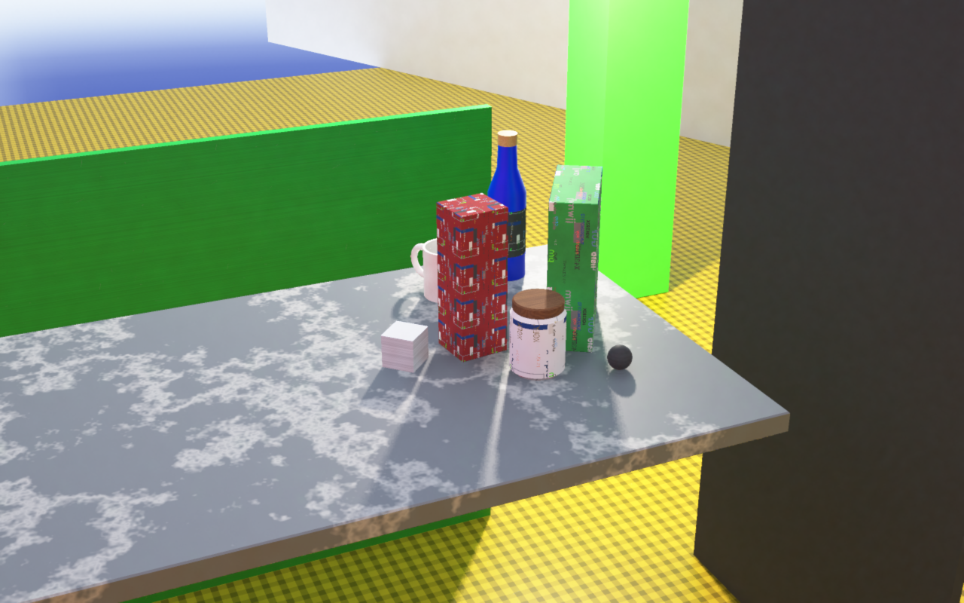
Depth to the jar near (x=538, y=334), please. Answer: Roughly 1.52 meters from the viewpoint.
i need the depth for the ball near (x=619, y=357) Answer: Roughly 1.56 meters.
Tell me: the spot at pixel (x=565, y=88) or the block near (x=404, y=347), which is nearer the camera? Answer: The block near (x=404, y=347) is closer.
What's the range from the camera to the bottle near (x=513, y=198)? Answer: I'd say 1.80 meters.
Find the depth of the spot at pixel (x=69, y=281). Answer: It's about 2.00 meters away.
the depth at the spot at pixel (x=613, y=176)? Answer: 3.40 meters, roughly.
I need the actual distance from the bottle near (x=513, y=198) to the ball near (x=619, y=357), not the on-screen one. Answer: Around 0.35 meters, point to point.
